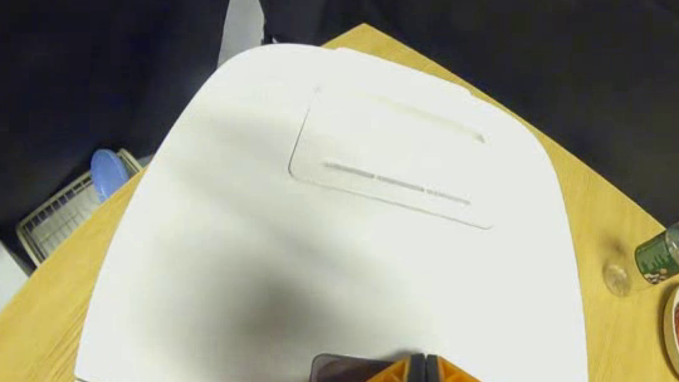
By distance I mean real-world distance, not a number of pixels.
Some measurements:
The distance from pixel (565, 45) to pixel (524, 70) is 89 millimeters.
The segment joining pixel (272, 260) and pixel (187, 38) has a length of 893 millimeters.
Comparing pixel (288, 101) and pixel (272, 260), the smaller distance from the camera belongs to pixel (272, 260).
